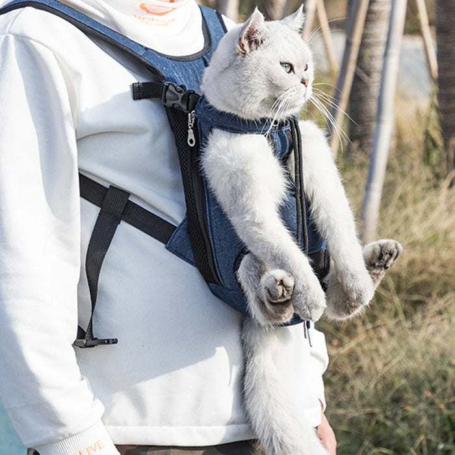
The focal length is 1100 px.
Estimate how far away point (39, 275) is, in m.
1.165
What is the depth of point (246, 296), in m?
1.237
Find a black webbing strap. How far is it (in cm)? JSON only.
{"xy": [105, 236], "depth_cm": 122.9}
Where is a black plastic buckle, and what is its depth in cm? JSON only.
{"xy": [94, 342], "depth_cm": 123.1}
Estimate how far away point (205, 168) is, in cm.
124.2
